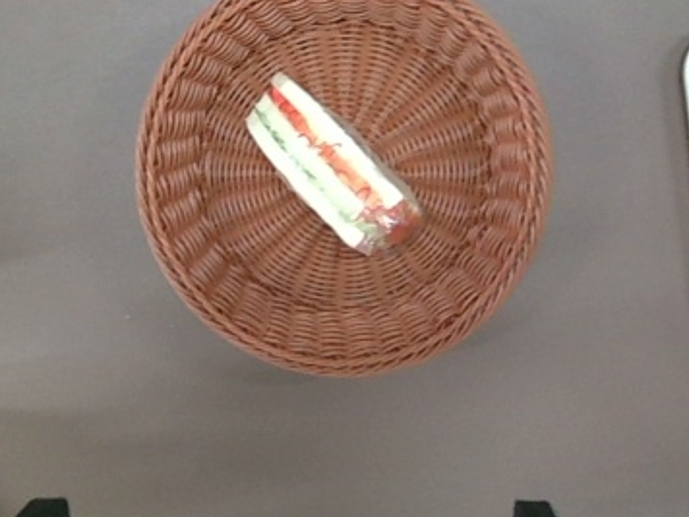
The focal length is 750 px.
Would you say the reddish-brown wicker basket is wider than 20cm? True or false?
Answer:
True
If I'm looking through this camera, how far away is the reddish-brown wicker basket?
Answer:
Estimated at 54.9cm.
